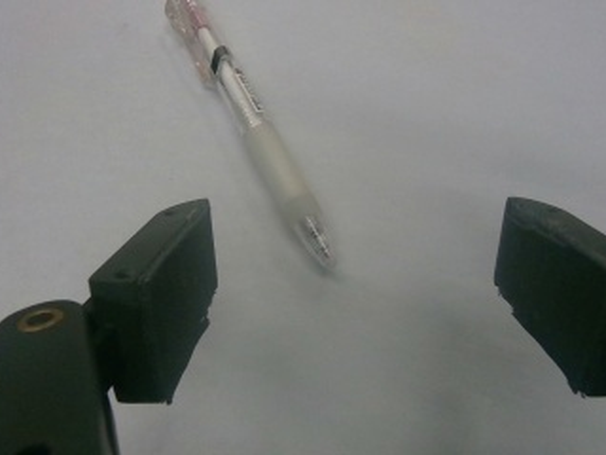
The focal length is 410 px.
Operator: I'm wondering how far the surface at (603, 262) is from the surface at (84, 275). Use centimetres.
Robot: approx. 13.7 centimetres
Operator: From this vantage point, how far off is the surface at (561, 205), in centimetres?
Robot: approx. 13.4 centimetres
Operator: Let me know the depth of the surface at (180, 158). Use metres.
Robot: approx. 0.150 metres
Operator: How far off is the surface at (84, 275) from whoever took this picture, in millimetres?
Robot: approx. 132 millimetres
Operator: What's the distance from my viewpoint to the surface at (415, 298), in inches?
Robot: approx. 4.8 inches
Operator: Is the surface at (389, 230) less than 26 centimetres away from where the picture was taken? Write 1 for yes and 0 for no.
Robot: 1
